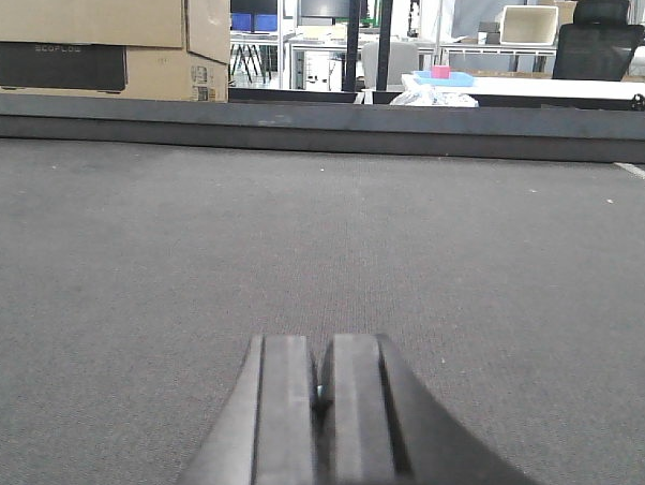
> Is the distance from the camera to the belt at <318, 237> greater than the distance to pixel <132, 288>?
yes
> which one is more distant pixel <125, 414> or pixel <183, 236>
pixel <183, 236>
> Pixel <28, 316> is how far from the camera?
0.427 m
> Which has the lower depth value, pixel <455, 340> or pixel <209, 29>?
pixel <455, 340>
